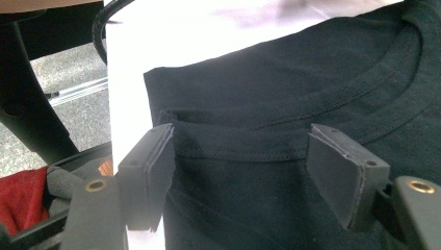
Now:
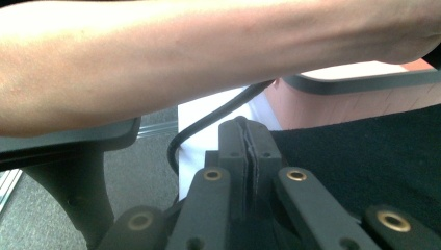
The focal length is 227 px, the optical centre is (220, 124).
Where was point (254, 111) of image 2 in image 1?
out of view
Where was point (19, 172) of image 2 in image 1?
out of view
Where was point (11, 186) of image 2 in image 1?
out of view
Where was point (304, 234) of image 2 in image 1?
on the gripper
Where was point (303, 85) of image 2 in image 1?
out of view
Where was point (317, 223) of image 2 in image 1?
on the gripper
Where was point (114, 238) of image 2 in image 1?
on the gripper
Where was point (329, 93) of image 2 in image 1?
out of view
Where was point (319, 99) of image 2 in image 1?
out of view
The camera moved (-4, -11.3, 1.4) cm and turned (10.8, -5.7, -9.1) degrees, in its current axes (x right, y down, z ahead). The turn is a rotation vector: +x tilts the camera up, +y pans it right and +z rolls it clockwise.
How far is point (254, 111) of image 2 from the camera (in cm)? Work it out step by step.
In image 1: out of view, so can't triangulate
Depth by eye ~ 31.0 cm
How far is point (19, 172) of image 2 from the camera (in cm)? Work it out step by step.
In image 1: out of view, so can't triangulate
Depth by eye ~ 110.7 cm
